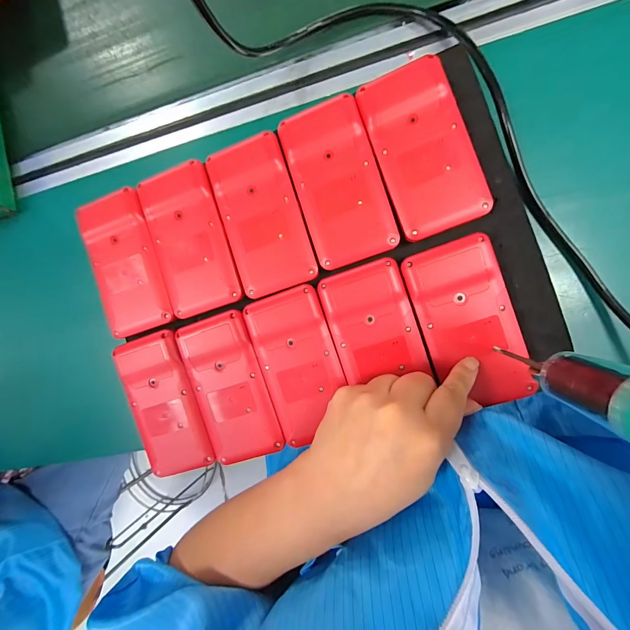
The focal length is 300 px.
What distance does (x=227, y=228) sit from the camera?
0.245 metres

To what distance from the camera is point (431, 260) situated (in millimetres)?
215

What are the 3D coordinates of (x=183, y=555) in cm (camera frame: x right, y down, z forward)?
(-10.2, 18.7, 23.7)

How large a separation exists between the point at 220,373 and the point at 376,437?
5.47 inches

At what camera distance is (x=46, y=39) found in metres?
0.337

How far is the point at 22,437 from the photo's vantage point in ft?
1.638

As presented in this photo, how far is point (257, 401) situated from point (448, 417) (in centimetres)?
14.3

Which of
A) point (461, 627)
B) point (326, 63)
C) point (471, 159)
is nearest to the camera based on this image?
point (461, 627)

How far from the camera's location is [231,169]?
239mm

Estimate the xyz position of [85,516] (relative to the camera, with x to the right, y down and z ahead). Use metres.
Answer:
(-0.414, 0.364, 0.550)

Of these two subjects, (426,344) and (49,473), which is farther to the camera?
(49,473)

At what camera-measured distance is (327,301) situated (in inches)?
9.10

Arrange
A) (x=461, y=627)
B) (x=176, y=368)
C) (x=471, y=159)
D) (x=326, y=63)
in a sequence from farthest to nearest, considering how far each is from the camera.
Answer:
(x=326, y=63)
(x=176, y=368)
(x=471, y=159)
(x=461, y=627)

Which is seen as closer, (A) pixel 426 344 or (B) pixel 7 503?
(A) pixel 426 344

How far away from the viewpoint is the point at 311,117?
0.748 ft

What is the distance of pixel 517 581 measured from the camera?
16.4cm

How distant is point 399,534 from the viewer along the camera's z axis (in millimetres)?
185

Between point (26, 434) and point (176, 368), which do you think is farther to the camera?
point (26, 434)

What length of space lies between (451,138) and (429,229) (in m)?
0.063

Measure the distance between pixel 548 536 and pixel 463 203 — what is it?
0.666ft

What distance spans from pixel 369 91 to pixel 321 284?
0.468 ft

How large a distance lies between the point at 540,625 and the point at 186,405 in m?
0.258

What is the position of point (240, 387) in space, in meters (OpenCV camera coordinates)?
(-0.061, 0.059, 0.247)
